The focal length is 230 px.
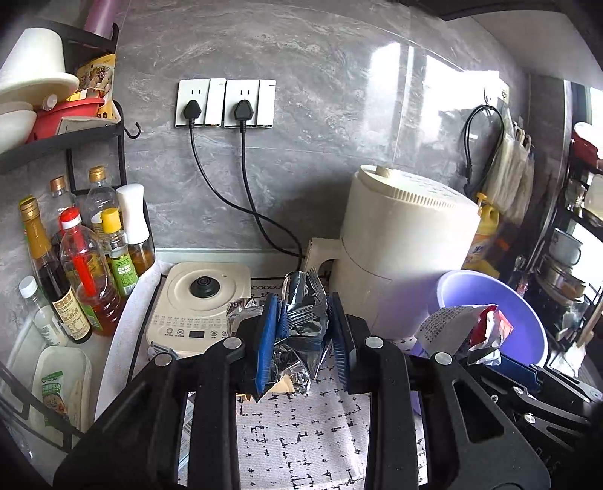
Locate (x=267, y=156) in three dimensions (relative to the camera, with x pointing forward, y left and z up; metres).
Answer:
(0.400, 0.062, 0.154)

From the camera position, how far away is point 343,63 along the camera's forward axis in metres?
0.332

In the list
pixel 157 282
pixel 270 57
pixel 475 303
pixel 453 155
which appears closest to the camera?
pixel 475 303

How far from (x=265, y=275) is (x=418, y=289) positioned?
31.4cm

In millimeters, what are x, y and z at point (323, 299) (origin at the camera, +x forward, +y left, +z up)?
(116, -12, -30)

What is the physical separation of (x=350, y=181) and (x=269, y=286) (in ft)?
0.885

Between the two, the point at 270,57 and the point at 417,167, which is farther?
the point at 417,167

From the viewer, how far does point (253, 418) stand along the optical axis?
22.7 cm

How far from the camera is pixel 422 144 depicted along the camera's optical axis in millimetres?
438

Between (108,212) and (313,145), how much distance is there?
0.379 metres

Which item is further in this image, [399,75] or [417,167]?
[417,167]

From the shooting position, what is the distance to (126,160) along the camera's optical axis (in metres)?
0.335

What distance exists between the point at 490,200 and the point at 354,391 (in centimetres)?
67.0

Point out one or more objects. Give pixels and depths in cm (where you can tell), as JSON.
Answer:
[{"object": "bin", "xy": [528, 323]}, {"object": "white air fryer", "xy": [399, 245], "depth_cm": 27.5}, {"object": "crumpled silver foil wrapper", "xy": [301, 320], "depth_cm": 10.9}, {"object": "black rack", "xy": [63, 139]}]

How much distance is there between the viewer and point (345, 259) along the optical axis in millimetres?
358

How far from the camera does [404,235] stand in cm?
26.7

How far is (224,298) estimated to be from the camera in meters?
0.379

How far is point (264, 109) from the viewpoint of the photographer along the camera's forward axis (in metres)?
0.346
